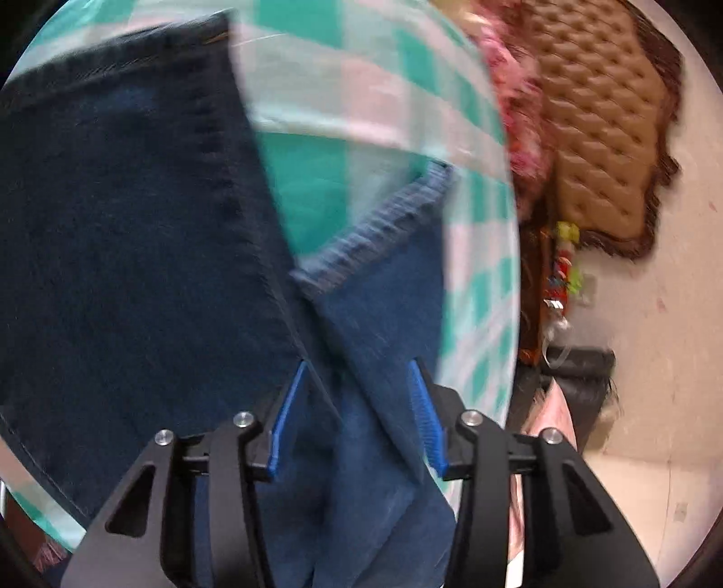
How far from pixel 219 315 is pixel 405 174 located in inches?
5.71

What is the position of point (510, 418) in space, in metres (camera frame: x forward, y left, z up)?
(0.767, -0.491, -0.397)

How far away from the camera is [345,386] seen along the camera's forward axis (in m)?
0.15

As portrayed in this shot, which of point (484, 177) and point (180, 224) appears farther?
point (484, 177)

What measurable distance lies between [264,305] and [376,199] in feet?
0.30

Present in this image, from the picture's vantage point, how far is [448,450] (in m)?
0.07

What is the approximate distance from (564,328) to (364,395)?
4.345 ft

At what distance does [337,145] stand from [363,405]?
14.7cm

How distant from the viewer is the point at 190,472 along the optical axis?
0.199 feet

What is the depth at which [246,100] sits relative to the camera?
0.296 ft

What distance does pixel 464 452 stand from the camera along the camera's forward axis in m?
0.07

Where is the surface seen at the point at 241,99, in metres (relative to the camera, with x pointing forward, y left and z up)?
(0.088, 0.051, 0.084)

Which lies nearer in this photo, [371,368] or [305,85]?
[305,85]

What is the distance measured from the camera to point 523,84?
20.00 inches

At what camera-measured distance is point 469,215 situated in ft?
0.86

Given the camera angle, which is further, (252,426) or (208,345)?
(208,345)

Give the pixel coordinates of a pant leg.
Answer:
[376,344]

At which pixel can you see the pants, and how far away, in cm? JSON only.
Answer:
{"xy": [126, 253], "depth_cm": 7.0}

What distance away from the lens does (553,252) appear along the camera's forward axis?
0.96 meters
